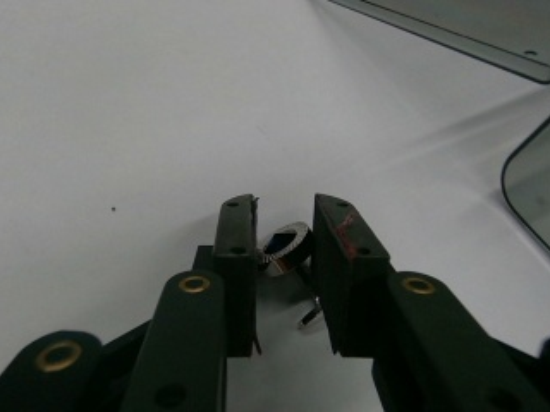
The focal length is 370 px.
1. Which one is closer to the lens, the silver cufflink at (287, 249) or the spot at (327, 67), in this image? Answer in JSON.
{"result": "silver cufflink at (287, 249)"}
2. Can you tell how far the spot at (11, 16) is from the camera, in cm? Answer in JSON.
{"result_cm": 14.9}
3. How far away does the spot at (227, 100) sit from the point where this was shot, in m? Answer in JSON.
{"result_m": 0.141}
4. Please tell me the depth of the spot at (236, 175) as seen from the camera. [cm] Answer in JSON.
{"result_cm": 12.5}
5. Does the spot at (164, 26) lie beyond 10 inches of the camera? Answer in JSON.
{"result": false}
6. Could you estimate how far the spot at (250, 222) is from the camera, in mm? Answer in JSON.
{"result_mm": 84}
